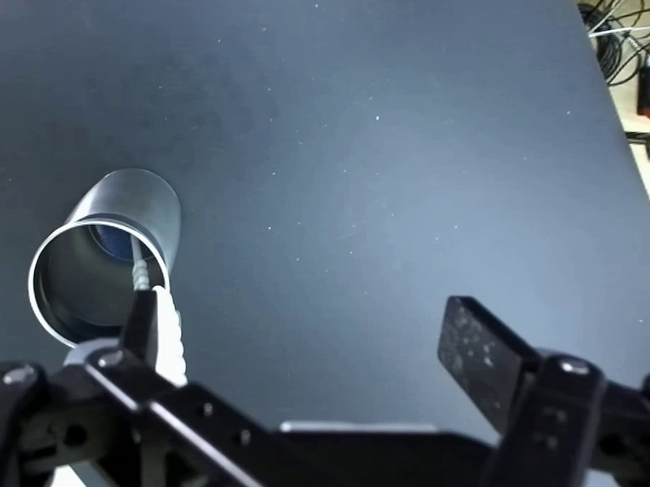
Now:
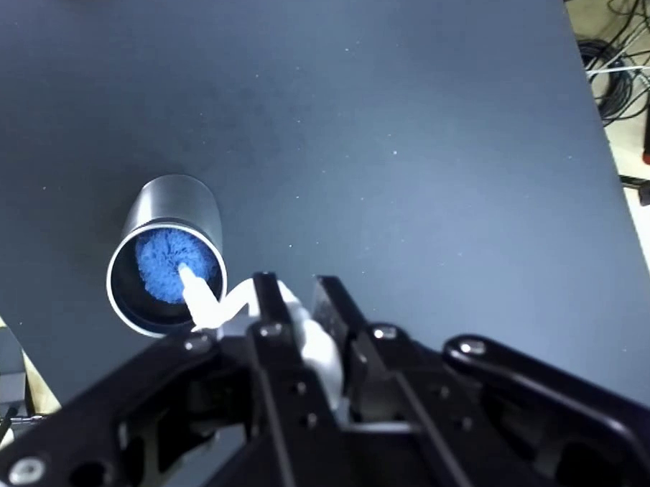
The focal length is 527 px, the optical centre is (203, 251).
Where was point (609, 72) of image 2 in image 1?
[596, 36]
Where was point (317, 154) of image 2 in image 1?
[291, 126]
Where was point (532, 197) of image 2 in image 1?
[530, 160]
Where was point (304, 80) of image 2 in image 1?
[271, 43]
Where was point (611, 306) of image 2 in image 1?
[622, 274]
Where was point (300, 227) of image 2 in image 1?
[278, 207]
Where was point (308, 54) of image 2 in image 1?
[274, 14]
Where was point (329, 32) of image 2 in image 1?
out of view
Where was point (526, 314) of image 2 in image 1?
[530, 289]
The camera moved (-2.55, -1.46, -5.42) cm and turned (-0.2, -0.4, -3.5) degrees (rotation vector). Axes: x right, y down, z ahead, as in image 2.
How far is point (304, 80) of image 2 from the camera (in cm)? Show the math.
Same point in image 1: (271, 43)
Lens distortion: small
With the camera's turn undone = (271, 43) rotated by (0.2, 0.4, 3.5) degrees = (288, 45)
Disparity in y = 45 - 80 = -35 px
Pixels from centre = 45 - 251 = -206 px
Depth = (focal length * move down - pixels from centre * move ahead) / disparity = (527 * (-1.46) - (-206) * (-5.42)) / (-35) = (-769.42 - 1116.52) / (-35) = -1885.94 / (-35) = 53.9 cm
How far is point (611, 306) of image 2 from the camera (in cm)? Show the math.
Same point in image 1: (622, 274)
Lens distortion: small
With the camera's turn undone = (622, 274) rotated by (0.2, 0.4, 3.5) degrees = (626, 298)
Disparity in x = 626 - 611 = 15 px
Pixels from centre = 626 - 203 = 423 px
Depth = (focal length * move right - pixels from centre * move ahead) / disparity = (527 * (-2.55) - 423 * (-5.42)) / 15 = (-1343.85 - (-2292.66)) / 15 = 948.81 / 15 = 63.3 cm
